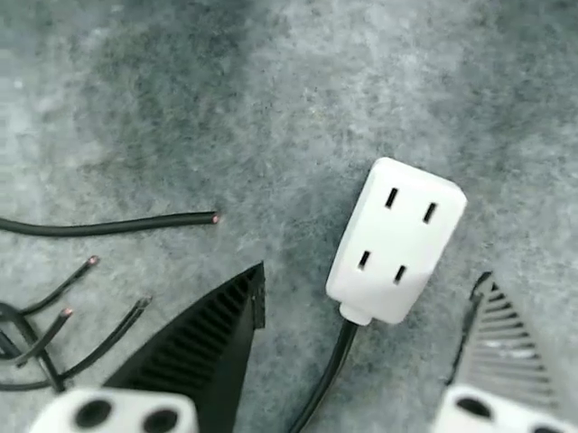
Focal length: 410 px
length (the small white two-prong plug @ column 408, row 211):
5.4 cm
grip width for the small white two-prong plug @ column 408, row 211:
2.9 cm
